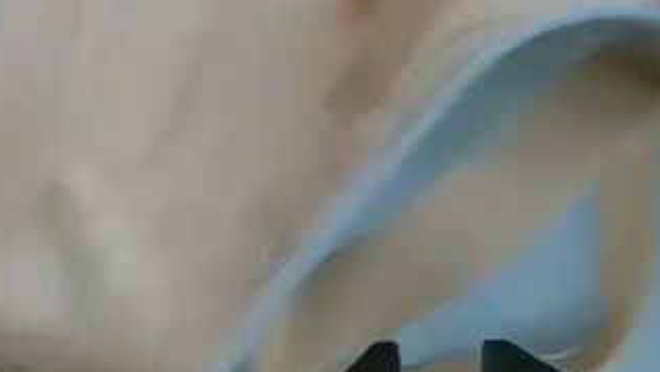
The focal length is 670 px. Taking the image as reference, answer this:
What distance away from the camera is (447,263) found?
0.178 m

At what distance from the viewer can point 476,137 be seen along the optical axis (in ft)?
0.559

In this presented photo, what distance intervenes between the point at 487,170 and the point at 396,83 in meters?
0.033

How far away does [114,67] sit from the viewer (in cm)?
17.0

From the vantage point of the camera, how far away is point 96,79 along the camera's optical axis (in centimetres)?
17.2

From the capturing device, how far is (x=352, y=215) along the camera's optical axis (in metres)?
0.178

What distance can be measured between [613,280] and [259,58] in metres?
0.109

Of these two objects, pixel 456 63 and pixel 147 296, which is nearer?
pixel 456 63

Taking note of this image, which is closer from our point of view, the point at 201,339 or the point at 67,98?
the point at 67,98

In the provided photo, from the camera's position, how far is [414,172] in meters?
0.174

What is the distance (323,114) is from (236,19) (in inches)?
1.19

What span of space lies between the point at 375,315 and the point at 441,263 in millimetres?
23

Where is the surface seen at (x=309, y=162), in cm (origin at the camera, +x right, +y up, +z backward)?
(-0.5, 0.6, -17.4)

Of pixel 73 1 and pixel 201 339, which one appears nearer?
pixel 73 1

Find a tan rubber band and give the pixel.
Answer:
(617, 259)

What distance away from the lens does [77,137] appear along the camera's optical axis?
17.7 centimetres

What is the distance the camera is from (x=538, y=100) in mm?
167

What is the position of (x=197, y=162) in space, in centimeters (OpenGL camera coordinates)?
(-3.4, 0.6, -17.7)
